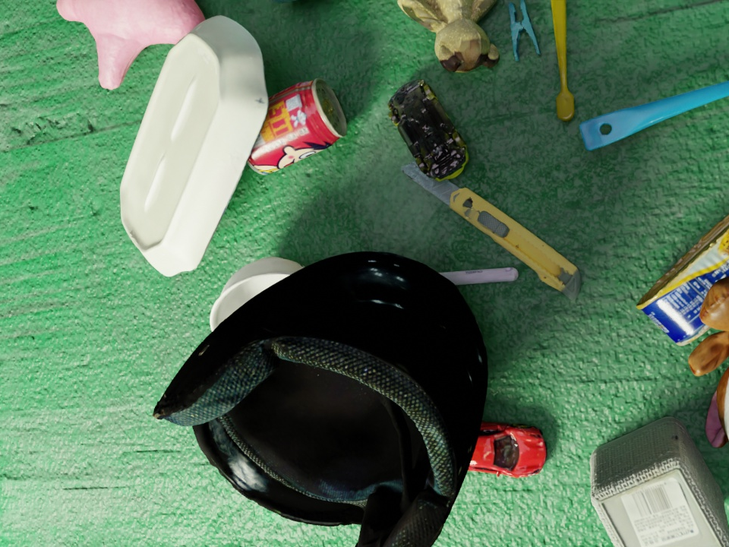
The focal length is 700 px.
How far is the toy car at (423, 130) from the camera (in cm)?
65.7
